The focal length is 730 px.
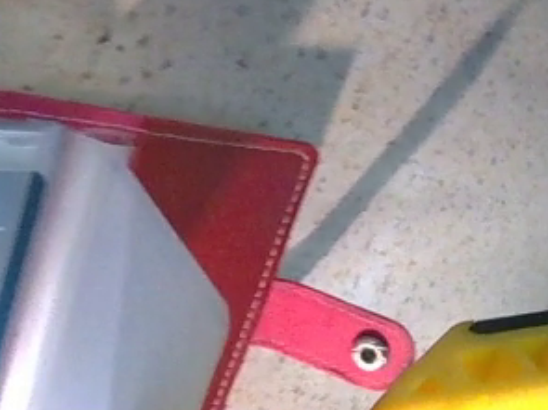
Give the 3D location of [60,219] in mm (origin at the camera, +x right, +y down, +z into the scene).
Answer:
(-36, 3, 120)

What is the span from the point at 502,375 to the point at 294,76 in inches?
3.19

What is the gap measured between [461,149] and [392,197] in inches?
1.83

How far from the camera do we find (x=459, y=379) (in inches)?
5.43

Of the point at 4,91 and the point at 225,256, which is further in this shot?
the point at 225,256

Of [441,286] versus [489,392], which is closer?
[489,392]

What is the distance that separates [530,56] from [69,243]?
9.00 inches

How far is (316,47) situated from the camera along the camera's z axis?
0.176 m

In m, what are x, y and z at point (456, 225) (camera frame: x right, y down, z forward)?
(0.075, 0.008, 0.307)

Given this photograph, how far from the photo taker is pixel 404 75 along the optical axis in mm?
217

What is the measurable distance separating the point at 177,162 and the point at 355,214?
0.099 meters

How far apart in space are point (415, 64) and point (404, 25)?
0.059 feet

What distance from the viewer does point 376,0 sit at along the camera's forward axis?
0.618 ft

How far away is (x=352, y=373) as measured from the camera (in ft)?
0.681

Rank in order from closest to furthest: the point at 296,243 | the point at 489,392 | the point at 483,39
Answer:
1. the point at 489,392
2. the point at 296,243
3. the point at 483,39

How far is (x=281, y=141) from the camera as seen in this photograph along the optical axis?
6.56 inches

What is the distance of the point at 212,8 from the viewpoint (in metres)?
0.143

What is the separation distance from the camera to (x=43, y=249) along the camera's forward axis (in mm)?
119

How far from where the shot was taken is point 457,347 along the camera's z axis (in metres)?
0.148

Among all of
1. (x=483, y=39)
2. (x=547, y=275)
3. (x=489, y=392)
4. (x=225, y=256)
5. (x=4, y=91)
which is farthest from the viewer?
(x=547, y=275)

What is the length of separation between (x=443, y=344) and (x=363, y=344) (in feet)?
0.186

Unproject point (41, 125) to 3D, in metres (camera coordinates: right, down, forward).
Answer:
(-0.037, -0.013, 0.113)

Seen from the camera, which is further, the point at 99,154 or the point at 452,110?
the point at 452,110
